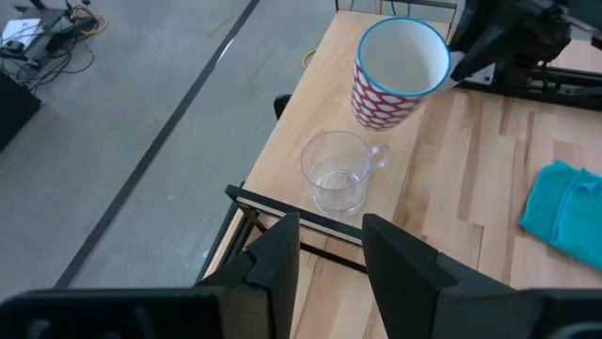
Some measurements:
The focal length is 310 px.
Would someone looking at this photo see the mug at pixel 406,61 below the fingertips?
No.
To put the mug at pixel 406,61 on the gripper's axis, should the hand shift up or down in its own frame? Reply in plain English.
For pointing at the mug at pixel 406,61, the required vertical shift in the tool frame is up.
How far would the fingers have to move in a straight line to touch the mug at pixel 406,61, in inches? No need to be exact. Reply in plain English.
Right now, the mug at pixel 406,61 is 10 inches from the gripper tips.
